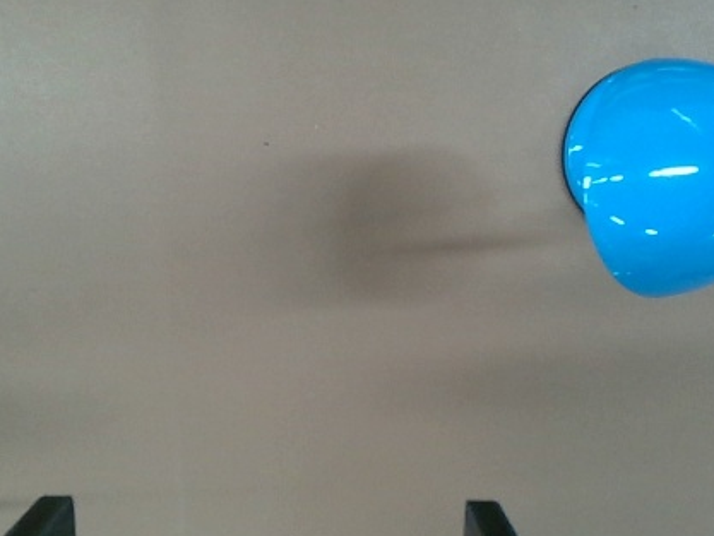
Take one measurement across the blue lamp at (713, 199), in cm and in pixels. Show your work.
Actual size ~ 9.9 cm
Edge pixels: (713, 65), (713, 281)
Size in pixels = 281 - 65 = 216 px
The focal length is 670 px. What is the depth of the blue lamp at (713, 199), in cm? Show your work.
Depth = focal length * actual size / size in pixels = 670 * 9.9 / 216 = 30.7 cm
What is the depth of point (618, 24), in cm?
52.4
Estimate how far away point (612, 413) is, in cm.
58.4
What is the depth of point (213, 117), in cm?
52.6
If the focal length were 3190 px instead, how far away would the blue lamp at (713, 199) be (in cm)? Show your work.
Depth = focal length * actual size / size in pixels = 3190 * 9.9 / 216 = 146.2 cm
